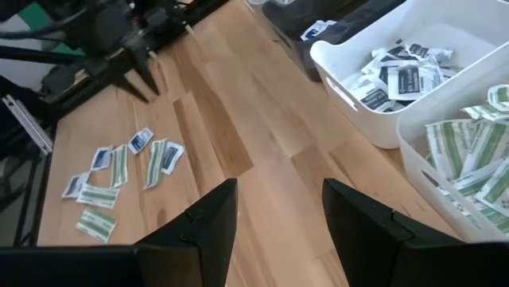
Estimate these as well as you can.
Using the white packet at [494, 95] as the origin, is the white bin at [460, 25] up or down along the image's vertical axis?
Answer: up
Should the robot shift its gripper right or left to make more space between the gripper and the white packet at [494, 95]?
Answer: left
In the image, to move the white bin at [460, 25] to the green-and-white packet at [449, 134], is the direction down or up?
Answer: down
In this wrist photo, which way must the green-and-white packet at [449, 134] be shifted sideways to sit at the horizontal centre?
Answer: left
